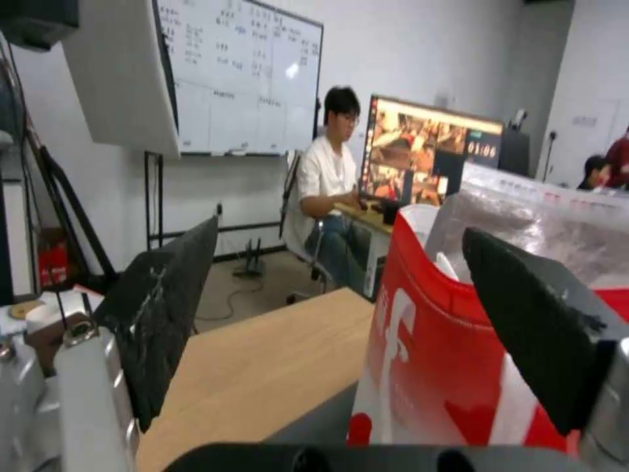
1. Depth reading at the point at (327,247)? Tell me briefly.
Roughly 2.07 m.
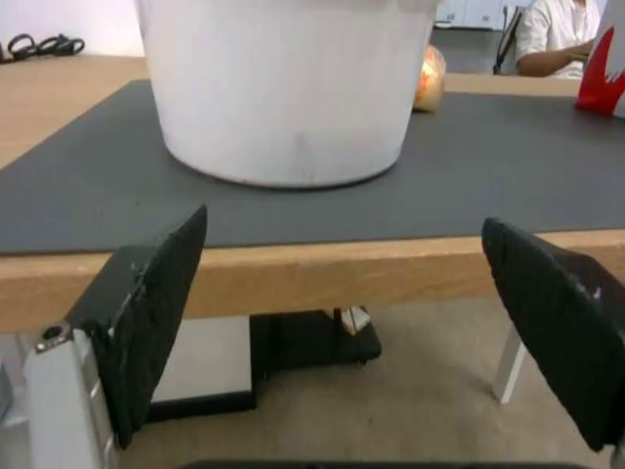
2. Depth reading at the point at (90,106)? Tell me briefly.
Roughly 0.39 m.
